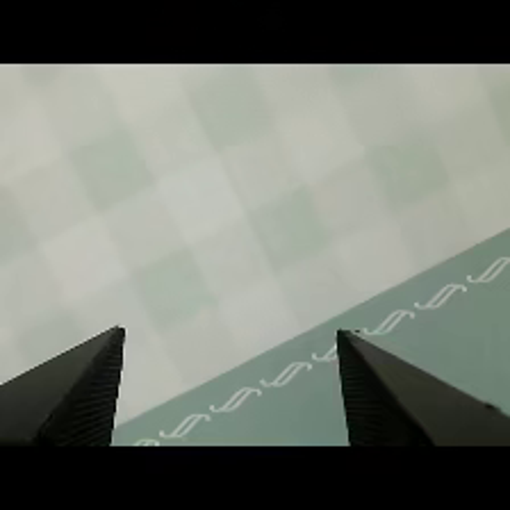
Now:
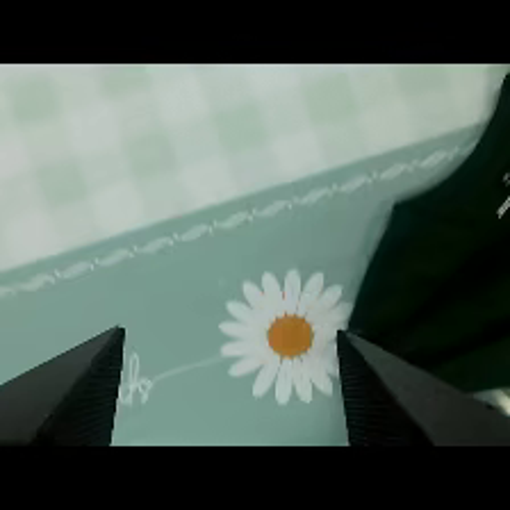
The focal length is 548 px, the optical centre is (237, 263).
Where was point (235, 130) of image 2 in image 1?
[168, 298]
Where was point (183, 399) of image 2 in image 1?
out of view
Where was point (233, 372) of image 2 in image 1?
out of view
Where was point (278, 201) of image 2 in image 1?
[240, 385]
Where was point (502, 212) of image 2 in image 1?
out of view
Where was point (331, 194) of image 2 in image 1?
[309, 365]
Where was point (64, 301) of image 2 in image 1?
out of view
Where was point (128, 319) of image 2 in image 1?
out of view
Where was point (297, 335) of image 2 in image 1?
out of view
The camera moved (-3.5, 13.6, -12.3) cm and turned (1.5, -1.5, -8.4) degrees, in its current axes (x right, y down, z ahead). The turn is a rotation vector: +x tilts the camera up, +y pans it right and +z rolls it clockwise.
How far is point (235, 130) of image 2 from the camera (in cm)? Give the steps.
Same point in image 1: (168, 298)
Lens distortion: small
With the camera's turn undone = (168, 298) rotated by (-1.5, 1.5, 8.4) degrees = (177, 303)
Parallax in y = 303 − 130 = 173 px
Pixels from centre = 303 − 263 = 40 px
Depth = (focal length × move down − pixels from centre × move ahead) ÷ parallax = (548 × 13.6 − 40 × (-12.3)) ÷ 173 = (7452.8 − (-492)) ÷ 173 = 7944.8 ÷ 173 = 45.9 cm
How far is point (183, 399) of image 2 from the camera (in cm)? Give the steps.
Same point in image 1: out of view, so can't triangulate
Depth by eye ≈ 46.6 cm
